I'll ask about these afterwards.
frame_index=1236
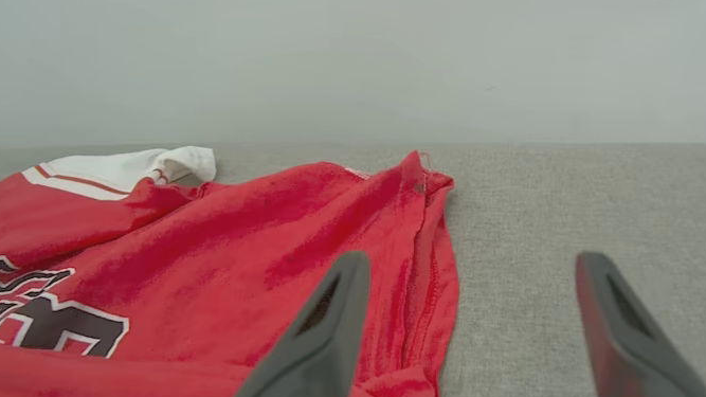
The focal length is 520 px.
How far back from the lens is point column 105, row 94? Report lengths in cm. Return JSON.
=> {"answer_cm": 71.2}
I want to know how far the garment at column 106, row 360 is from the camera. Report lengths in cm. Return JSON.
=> {"answer_cm": 23.9}
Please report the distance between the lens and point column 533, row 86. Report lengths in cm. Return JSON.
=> {"answer_cm": 53.5}
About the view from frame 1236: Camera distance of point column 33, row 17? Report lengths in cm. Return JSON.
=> {"answer_cm": 68.4}
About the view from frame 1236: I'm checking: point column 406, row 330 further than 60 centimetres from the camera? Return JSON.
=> {"answer": false}
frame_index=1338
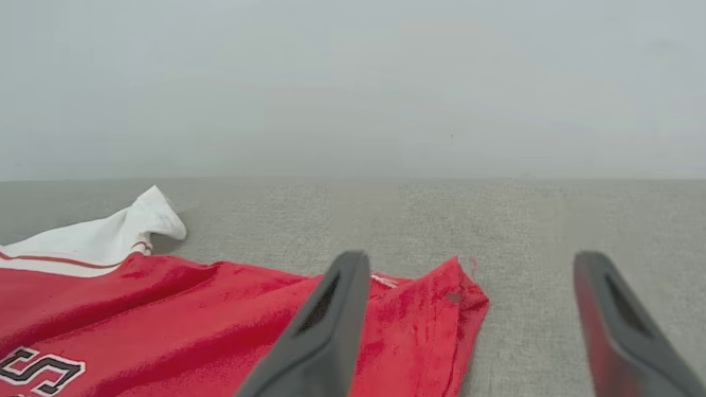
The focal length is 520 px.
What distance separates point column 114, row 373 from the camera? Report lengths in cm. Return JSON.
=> {"answer_cm": 29.4}
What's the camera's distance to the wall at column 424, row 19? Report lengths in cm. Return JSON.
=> {"answer_cm": 57.0}
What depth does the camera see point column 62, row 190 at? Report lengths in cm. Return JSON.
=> {"answer_cm": 60.3}
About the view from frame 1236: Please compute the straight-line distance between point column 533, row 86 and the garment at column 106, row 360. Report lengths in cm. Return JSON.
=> {"answer_cm": 46.0}
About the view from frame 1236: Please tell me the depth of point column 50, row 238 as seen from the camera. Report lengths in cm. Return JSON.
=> {"answer_cm": 33.8}
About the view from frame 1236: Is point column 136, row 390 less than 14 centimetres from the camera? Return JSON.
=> {"answer": false}
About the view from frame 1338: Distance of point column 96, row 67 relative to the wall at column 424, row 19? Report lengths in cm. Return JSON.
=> {"answer_cm": 44.1}
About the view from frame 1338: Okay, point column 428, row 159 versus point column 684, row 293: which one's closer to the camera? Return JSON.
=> {"answer": "point column 684, row 293"}
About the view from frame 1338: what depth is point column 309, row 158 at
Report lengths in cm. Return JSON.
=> {"answer_cm": 70.8}
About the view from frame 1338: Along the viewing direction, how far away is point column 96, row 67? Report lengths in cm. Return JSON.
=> {"answer_cm": 75.1}
